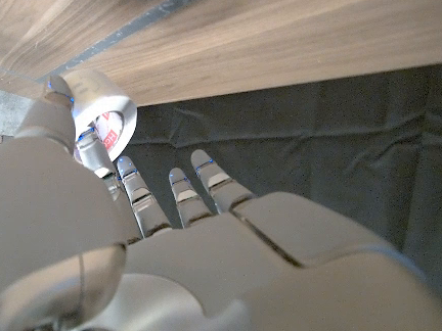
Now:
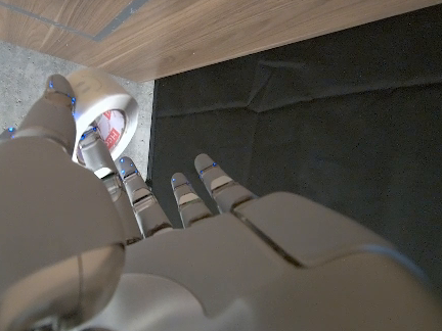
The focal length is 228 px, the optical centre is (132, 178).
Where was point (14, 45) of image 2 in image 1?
out of view
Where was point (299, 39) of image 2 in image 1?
[197, 96]
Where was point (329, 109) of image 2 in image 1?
[219, 149]
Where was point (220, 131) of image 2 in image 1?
[150, 161]
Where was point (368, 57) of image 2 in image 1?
[238, 115]
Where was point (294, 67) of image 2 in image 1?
[196, 116]
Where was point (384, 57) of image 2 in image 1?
[245, 116]
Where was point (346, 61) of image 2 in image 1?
[226, 116]
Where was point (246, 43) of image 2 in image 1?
[162, 95]
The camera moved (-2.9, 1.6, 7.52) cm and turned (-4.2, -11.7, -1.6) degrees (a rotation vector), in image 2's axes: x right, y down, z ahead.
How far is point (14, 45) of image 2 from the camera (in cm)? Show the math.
Match in image 1: out of view, so can't triangulate
Estimated depth ≈ 62.3 cm
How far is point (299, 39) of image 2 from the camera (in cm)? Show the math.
Match in image 1: (197, 96)
Lens distortion: small, but non-square pixels can throw off triangulation
Estimated depth ≈ 38.2 cm
